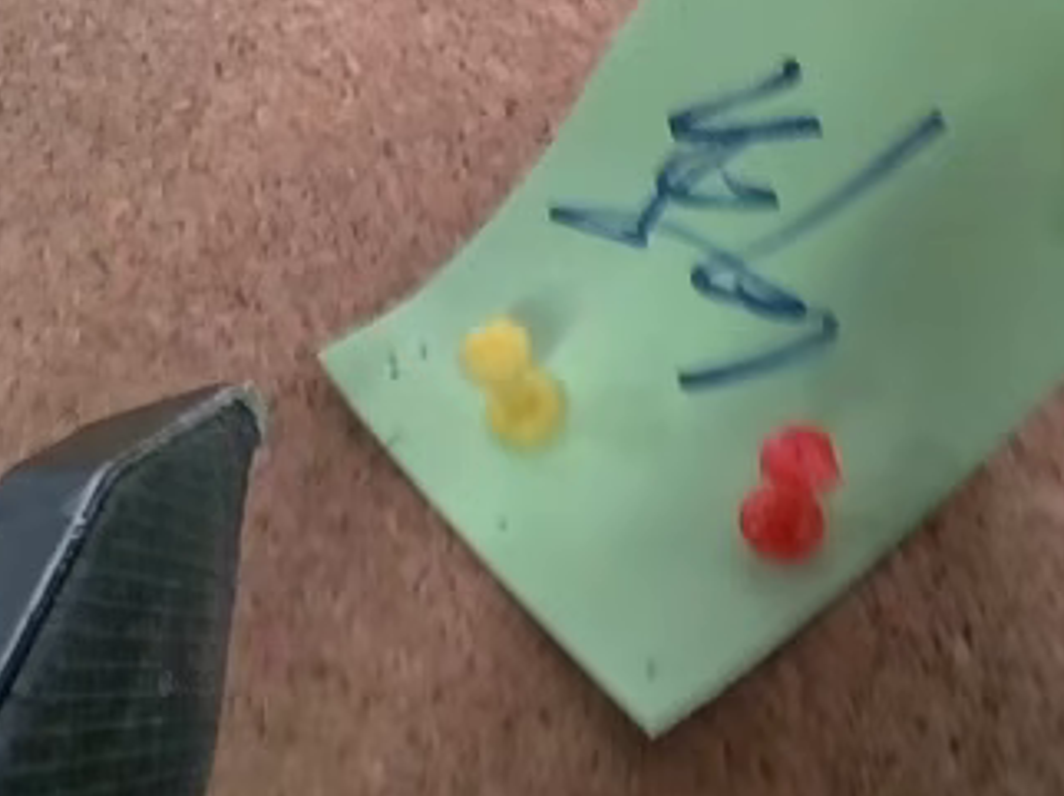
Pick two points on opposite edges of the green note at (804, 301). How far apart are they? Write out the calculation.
True span: about 5.8 cm
Edges: (584, 81), (972, 468)
Apparent span = sqrt((972 - 584)^2 + (468 - 81)^2) = 548 px
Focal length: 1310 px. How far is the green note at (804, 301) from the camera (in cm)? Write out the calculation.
Depth = focal length * true span / apparent span = 1310 * 5.8 / 548 = 13.9 cm
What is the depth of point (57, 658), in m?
0.07
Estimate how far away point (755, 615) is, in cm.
11.4
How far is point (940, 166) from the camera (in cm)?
12.4
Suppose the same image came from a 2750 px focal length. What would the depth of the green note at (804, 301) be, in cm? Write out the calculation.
Depth = focal length * true span / apparent span = 2750 * 5.8 / 548 = 29.1 cm
